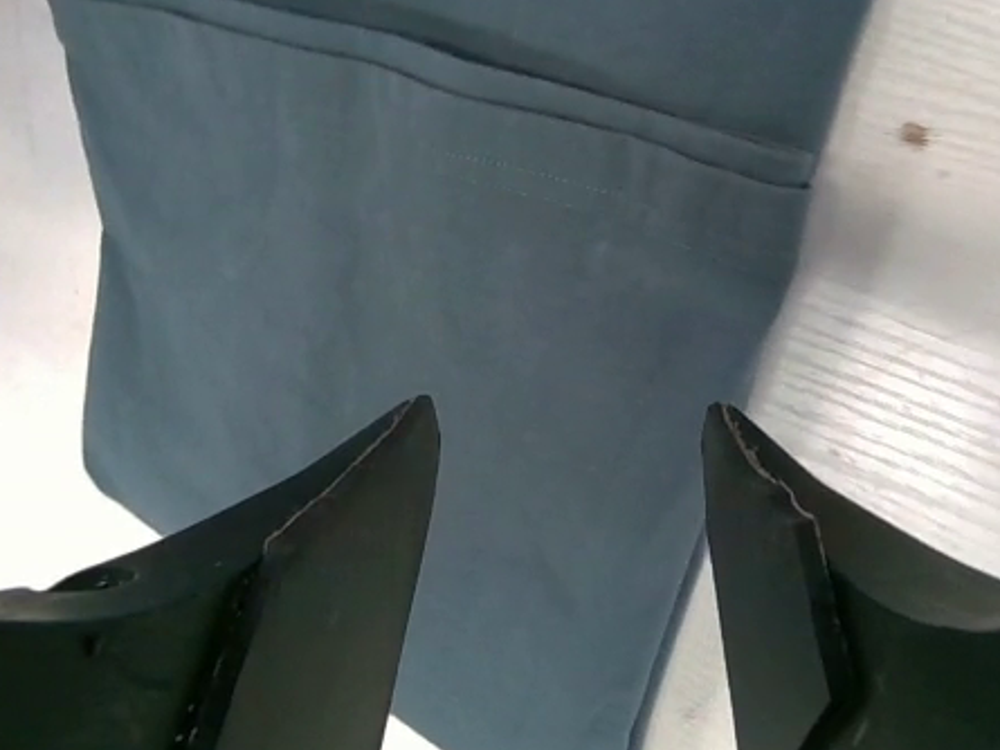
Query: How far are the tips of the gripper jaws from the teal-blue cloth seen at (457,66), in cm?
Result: 13.1 cm.
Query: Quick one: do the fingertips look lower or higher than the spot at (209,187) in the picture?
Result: Lower.
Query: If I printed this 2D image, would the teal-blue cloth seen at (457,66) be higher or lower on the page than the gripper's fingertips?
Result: Higher.
